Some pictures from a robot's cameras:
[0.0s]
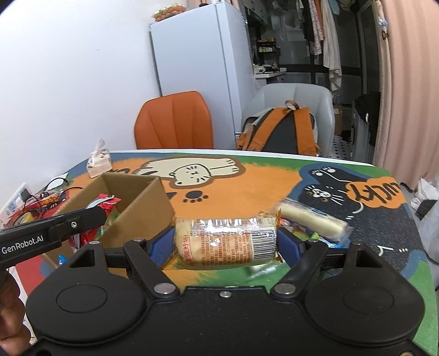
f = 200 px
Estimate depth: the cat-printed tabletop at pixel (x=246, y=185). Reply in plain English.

I'd estimate 44 cm.

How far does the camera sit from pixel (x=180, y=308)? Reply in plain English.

The camera is 5 cm from pixel (x=180, y=308).

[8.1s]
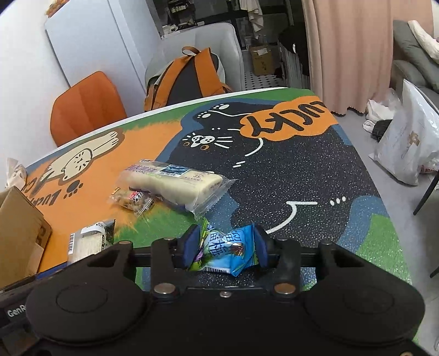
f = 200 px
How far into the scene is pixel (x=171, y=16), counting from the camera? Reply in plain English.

It's 215 cm away.

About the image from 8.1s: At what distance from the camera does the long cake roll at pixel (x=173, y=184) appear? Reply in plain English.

Its depth is about 20 cm.

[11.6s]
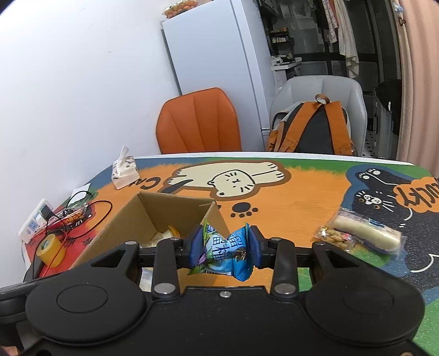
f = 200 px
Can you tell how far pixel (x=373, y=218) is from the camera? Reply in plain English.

Pixel (x=373, y=218) sits about 29 cm away.

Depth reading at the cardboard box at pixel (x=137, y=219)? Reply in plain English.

Estimated at 33 cm.

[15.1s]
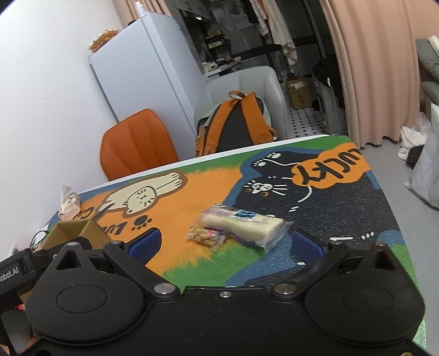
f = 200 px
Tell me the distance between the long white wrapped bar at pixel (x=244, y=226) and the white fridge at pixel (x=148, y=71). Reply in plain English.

Roughly 112 cm.

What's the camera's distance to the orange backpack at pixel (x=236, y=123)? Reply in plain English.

Somewhere near 77 cm.

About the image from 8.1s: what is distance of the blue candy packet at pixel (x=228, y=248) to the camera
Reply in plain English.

That's 13 cm.

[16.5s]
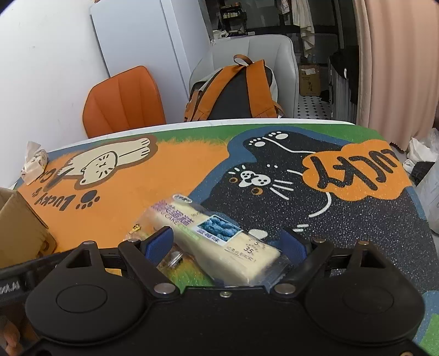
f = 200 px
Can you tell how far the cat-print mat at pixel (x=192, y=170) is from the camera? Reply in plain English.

Maybe 28 cm.

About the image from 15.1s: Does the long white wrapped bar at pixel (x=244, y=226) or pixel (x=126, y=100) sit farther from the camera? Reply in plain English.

Pixel (x=126, y=100) is further.

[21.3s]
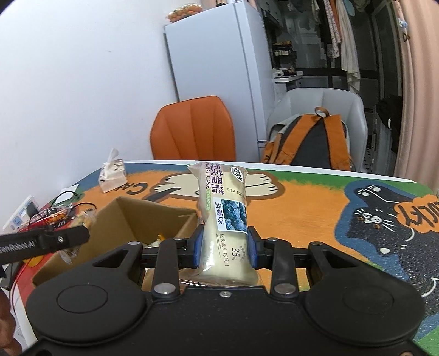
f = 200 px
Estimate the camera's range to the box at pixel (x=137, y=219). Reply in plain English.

That's 30 cm.

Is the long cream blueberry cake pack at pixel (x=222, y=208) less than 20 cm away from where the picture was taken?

Yes.

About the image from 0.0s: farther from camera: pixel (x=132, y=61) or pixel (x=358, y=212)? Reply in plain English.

I'd go with pixel (x=132, y=61).

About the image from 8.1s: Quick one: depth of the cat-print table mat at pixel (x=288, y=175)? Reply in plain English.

About 21 cm from the camera.

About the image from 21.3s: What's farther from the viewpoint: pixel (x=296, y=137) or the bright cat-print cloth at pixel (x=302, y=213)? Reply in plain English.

Pixel (x=296, y=137) is farther.

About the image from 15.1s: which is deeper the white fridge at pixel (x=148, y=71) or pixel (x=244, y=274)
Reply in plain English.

The white fridge at pixel (x=148, y=71) is more distant.

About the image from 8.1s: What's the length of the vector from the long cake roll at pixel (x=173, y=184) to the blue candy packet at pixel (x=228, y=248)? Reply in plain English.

Around 10 cm, point to point.

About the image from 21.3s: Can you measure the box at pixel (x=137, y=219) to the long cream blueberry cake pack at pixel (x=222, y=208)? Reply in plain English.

22 cm or so.

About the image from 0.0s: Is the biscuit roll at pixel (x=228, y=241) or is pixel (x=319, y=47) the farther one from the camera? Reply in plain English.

My answer is pixel (x=319, y=47).

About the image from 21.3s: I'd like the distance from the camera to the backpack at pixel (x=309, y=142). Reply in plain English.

It's about 72 cm away.

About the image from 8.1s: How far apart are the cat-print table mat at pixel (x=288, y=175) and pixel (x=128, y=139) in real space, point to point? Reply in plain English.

About 32 cm, straight-line.

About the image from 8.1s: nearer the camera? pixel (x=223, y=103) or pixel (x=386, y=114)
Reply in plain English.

That would be pixel (x=223, y=103).

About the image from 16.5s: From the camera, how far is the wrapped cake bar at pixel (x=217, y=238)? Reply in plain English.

I'd say 15 cm.

